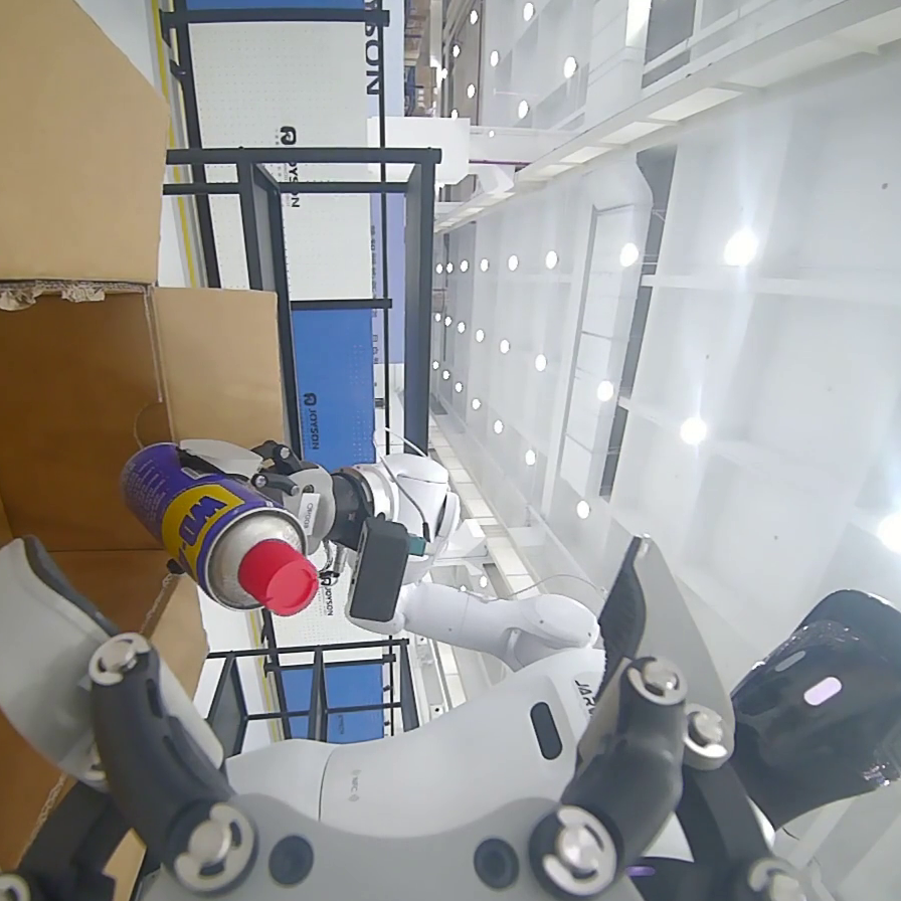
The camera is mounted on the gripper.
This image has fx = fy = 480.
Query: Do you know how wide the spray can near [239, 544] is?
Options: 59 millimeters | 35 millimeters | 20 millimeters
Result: 59 millimeters
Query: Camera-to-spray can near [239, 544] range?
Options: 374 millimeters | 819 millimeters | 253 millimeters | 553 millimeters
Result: 253 millimeters
